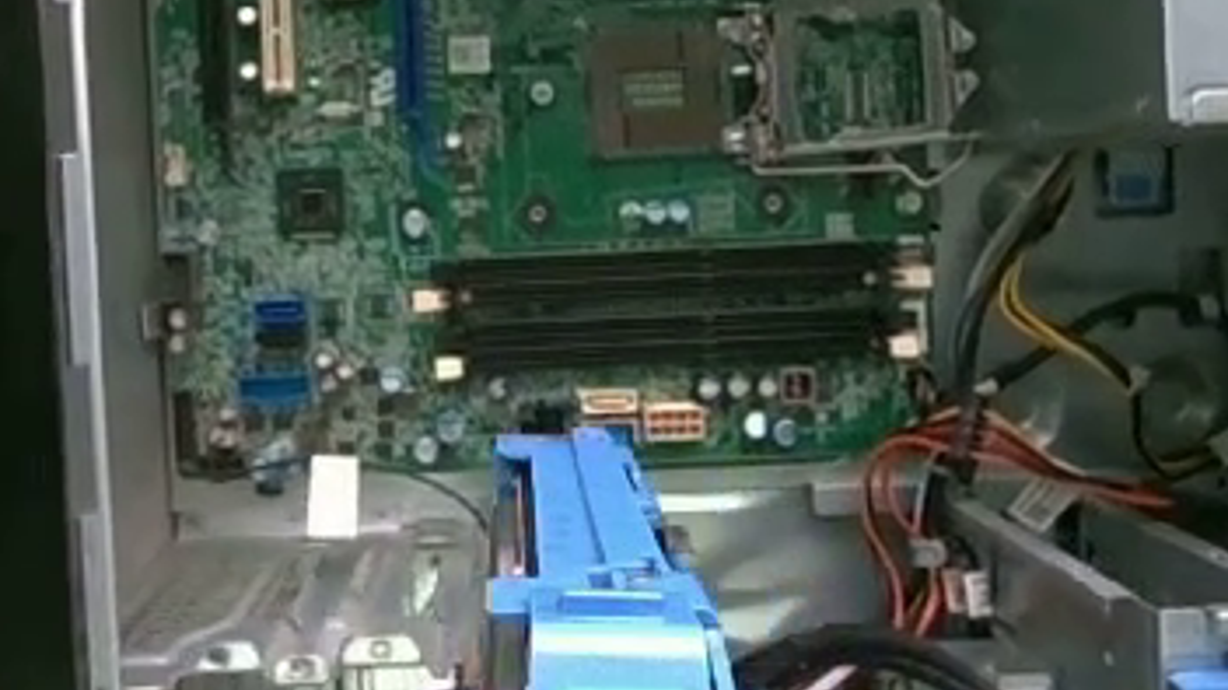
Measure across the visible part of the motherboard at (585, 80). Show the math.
Real size ≈ 24.6 cm
Endpoints: (160, 89), (965, 72)
Apparent size = sqrt((965 - 160)^2 + (89 - 72)^2) = 805 px
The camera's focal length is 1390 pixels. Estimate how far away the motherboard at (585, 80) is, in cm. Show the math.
Distance from the camera = focal length * real size / apparent size = 1390 * 24.6 / 805 = 42.5 cm
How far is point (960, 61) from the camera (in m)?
0.414
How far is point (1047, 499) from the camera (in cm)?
40.6
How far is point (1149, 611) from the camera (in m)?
0.301
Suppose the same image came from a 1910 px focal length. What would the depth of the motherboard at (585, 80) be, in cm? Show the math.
Distance from the camera = focal length * real size / apparent size = 1910 * 24.6 / 805 = 58.4 cm
